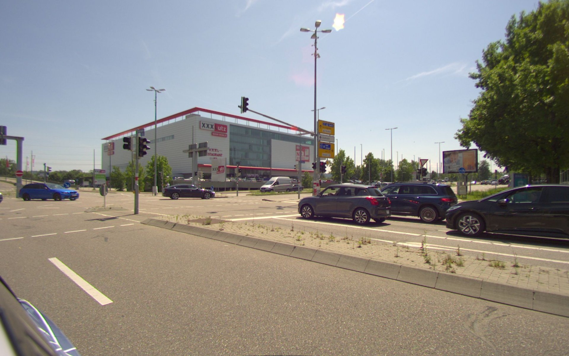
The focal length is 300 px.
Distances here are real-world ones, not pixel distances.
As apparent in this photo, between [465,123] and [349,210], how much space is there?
21099 mm

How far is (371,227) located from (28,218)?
13253 millimetres

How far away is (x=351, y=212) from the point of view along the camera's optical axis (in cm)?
1090

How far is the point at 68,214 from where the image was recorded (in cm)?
1274

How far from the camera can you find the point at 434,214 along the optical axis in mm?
11861

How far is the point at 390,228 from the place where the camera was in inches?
392

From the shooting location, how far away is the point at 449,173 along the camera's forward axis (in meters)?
37.1

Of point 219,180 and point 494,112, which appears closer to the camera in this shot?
point 494,112

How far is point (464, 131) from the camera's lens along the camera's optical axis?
2821 centimetres

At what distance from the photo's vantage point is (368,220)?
10529 millimetres

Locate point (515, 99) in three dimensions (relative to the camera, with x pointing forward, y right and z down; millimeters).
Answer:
(19714, 15723, -5039)

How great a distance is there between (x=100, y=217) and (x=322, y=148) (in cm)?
1557

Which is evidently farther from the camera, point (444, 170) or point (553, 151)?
point (444, 170)

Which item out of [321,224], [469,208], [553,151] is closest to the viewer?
[469,208]

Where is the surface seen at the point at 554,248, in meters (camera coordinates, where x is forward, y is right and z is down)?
(6.99, 6.50, 1.63)

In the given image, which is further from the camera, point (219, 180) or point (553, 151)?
point (219, 180)

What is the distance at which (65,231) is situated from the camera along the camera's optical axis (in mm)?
8391

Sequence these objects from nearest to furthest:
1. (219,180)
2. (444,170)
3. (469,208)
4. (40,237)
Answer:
(40,237), (469,208), (444,170), (219,180)

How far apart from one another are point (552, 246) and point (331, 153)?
1690 cm

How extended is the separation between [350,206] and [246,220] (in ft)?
12.8

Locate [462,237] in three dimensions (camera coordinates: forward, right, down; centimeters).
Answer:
(837, 517, 166)

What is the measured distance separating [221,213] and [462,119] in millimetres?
22865

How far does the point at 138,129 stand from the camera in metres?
12.4
